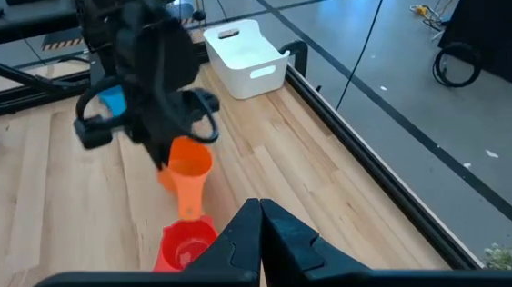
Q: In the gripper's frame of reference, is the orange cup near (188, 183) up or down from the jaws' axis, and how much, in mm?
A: down: 117 millimeters
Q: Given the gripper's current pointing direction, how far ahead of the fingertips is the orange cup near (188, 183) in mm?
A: 272 millimeters
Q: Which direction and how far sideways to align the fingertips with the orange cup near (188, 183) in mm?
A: left: 73 millimeters
